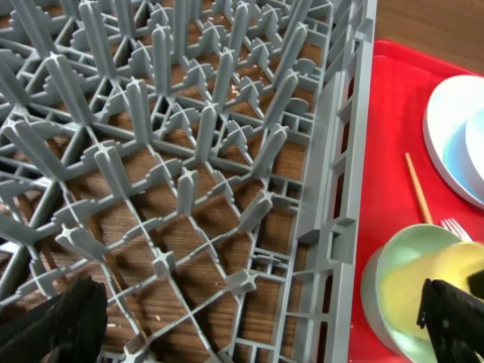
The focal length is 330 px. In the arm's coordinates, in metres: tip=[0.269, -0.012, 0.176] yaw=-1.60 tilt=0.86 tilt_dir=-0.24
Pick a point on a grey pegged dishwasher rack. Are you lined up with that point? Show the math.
Grey pegged dishwasher rack: pixel (195, 151)
Spot straight below the gripper: (208, 307)
Gap right in the image ≈ -0.023 m
Gap up in the image ≈ 0.123 m
Image right, in the arm's axes = (cos(yaw), sin(yaw)) = (cos(-1.60), sin(-1.60)) = (-0.029, -1.000)
Image up, in the arm's axes = (-sin(yaw), cos(yaw)) = (1.000, -0.029)
Move = gap right · image right + gap up · image up = -0.023 · (-0.029, -1.000) + 0.123 · (1.000, -0.029) = (0.124, 0.019) m
Goal = tip + move = (0.269, -0.012) + (0.124, 0.019) = (0.393, 0.007) m
Distance to move = √(0.124² + 0.019²) = 0.125 m
Lined up (within 0.02 m)? 0.125 ≥ 0.02, so no
